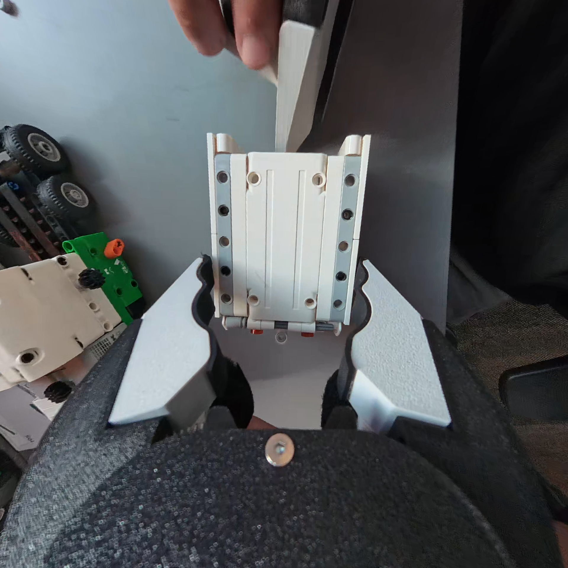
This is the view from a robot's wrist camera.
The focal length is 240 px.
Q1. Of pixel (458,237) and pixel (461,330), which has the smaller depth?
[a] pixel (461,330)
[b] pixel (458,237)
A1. b

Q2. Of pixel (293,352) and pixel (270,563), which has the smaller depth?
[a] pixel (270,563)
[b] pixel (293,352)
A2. a

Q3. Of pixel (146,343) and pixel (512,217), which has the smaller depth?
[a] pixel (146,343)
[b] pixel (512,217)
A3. a

